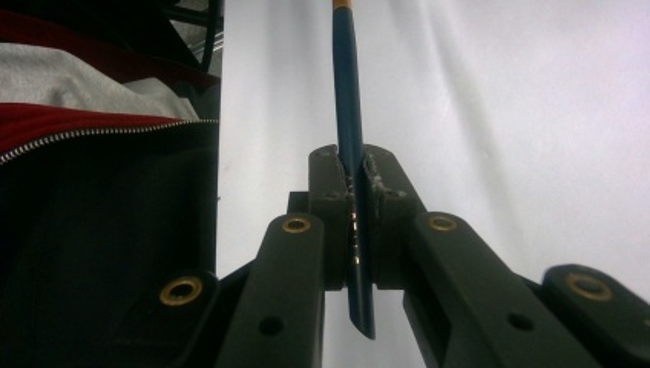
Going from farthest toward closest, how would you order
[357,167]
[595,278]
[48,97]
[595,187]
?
1. [48,97]
2. [595,187]
3. [357,167]
4. [595,278]

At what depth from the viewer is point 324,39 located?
0.214 metres

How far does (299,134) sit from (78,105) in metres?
0.183

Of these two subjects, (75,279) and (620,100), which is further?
(75,279)

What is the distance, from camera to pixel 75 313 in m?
0.174

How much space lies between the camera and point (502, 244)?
5.34 inches

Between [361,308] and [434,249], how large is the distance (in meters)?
0.034

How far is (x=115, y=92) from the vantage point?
26.2 centimetres

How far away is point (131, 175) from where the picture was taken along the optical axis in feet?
0.687

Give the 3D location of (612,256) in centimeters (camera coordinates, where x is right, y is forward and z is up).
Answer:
(10.5, 12.0, -2.7)

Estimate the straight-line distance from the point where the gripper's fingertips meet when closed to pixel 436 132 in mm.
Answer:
75

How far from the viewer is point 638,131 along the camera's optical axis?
0.129 metres

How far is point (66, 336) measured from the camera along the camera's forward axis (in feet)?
0.558

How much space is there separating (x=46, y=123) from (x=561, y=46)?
270 mm

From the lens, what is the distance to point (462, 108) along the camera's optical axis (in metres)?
0.161

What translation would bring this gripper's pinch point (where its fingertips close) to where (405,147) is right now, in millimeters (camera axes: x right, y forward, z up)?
(32, 54, 24)

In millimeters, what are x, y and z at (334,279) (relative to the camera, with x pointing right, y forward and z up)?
(3, 83, -24)

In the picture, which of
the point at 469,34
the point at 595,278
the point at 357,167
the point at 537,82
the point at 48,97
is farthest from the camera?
the point at 48,97

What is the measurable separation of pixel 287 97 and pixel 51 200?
147mm

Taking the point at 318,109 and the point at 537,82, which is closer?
the point at 537,82

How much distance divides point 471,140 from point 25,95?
0.287 metres

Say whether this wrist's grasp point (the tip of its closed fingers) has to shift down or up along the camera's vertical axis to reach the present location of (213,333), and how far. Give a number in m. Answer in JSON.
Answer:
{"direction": "down", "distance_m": 0.018}

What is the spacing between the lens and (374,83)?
0.611 ft

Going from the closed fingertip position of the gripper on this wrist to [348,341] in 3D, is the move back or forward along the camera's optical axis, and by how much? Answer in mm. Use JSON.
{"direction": "forward", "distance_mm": 36}

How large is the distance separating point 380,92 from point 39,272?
0.208m

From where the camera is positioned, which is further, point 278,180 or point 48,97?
point 48,97

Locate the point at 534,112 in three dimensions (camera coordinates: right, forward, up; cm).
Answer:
(9.3, 14.7, 3.1)
